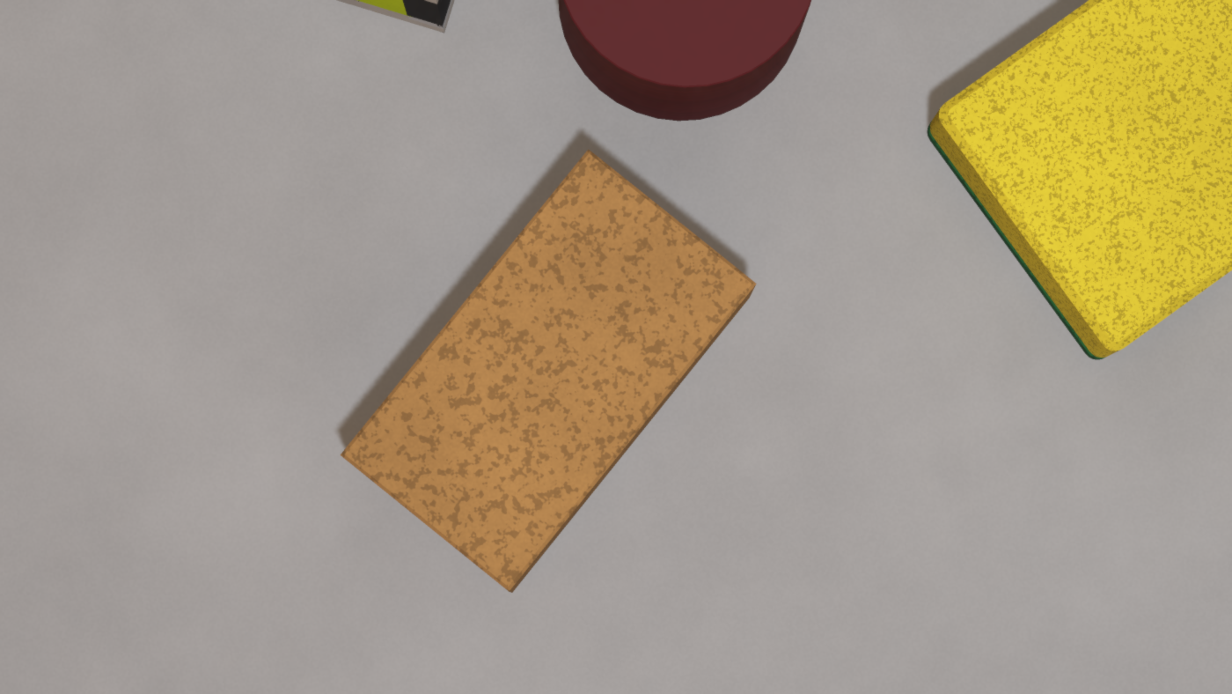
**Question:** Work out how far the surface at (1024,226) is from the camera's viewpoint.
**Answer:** about 783 mm

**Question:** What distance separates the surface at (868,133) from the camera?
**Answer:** about 815 mm

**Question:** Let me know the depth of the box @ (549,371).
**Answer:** about 773 mm

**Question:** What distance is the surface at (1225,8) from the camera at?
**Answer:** about 787 mm

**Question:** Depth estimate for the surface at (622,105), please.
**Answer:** about 814 mm

